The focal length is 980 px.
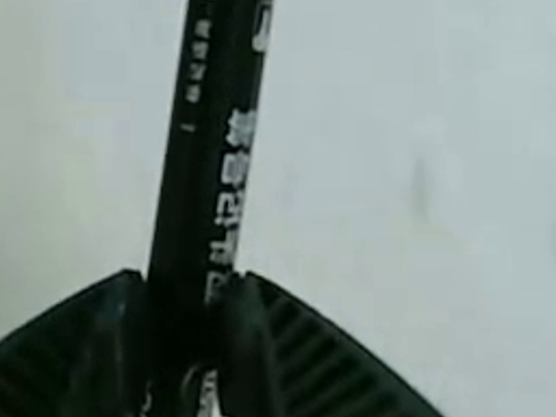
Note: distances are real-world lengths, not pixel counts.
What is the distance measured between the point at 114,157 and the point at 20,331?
133 mm

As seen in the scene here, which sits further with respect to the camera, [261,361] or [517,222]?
[517,222]

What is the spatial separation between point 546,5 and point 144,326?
0.153 m

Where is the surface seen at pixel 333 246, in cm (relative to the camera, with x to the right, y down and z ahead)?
(1.3, 0.9, 23.5)

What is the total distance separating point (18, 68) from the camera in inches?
10.00

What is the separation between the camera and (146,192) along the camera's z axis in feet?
0.797

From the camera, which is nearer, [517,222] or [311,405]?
[311,405]

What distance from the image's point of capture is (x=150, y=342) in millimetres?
130

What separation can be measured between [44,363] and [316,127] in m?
0.139

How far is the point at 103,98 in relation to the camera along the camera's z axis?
9.81 inches

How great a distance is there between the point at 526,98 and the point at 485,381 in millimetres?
66

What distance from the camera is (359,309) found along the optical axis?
0.232m

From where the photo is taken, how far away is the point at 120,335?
0.395 feet

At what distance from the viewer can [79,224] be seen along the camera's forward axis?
0.799 feet

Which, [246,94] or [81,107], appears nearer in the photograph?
[246,94]

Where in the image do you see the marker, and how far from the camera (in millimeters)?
(220, 48), 124 millimeters

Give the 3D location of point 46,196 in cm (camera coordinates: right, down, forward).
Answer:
(-5.9, -0.3, 24.6)

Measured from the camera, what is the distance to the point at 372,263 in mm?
233
